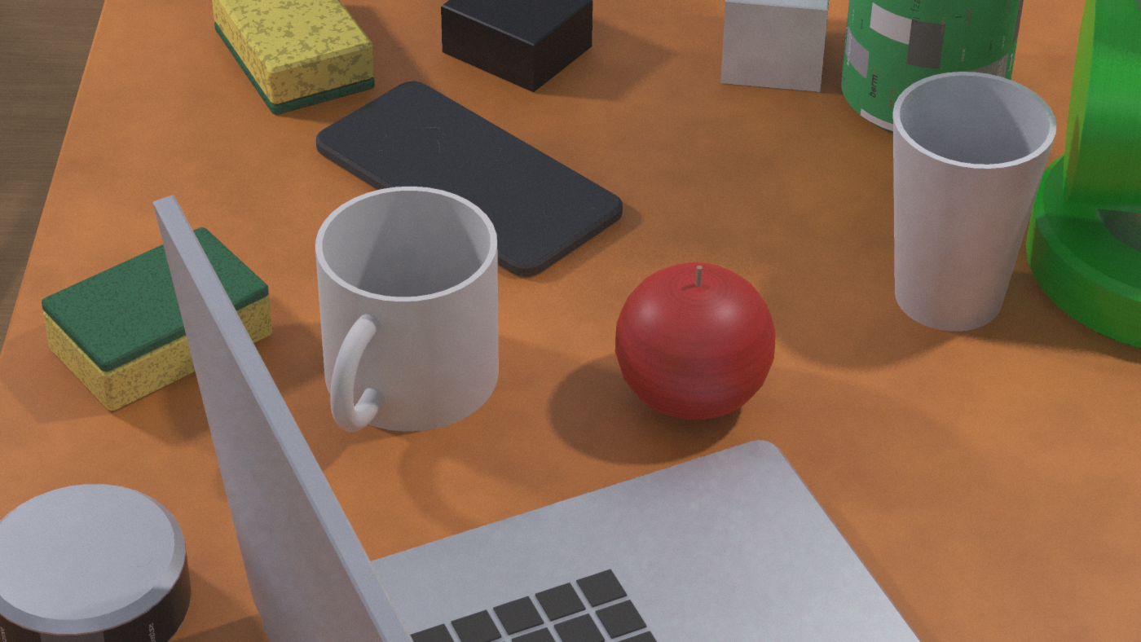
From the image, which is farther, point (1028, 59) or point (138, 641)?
point (1028, 59)

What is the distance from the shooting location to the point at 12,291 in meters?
2.497

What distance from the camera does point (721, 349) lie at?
1.090 meters

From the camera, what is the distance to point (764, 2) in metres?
1.297

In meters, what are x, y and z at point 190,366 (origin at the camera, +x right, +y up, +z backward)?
(-0.176, -0.021, -1.149)

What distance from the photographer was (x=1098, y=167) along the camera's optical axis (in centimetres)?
112.5

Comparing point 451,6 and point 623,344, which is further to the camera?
point 451,6

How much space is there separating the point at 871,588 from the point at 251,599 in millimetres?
262

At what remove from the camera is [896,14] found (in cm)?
124.8

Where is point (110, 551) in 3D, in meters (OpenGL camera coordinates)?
(-0.190, -0.095, -1.020)

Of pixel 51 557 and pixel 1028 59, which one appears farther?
pixel 1028 59

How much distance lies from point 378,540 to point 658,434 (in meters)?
0.141

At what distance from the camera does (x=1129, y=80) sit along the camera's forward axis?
3.639 ft

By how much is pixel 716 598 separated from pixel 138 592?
0.783 ft

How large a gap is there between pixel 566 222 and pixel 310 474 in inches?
18.34

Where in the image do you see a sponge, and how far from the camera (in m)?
[297,50], 1.301 m

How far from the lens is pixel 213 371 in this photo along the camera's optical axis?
0.891m

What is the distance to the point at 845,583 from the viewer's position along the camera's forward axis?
104.3 centimetres

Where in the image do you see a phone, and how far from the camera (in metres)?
(473, 169), 1.261 metres
